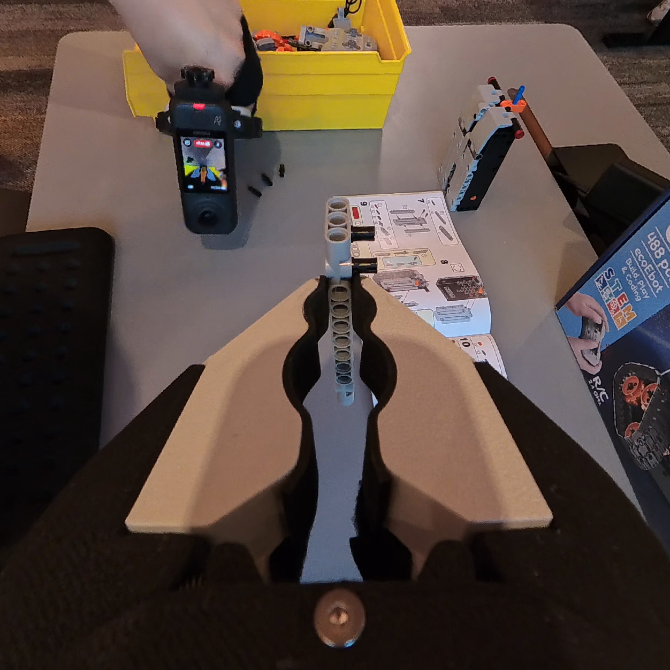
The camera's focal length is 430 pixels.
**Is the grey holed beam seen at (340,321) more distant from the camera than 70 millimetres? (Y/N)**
Y

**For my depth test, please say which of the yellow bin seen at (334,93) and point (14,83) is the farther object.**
point (14,83)

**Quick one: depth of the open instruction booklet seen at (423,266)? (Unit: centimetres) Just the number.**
42.2

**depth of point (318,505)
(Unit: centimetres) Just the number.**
33.5

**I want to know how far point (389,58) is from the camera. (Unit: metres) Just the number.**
0.477

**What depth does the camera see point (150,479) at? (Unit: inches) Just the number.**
2.9

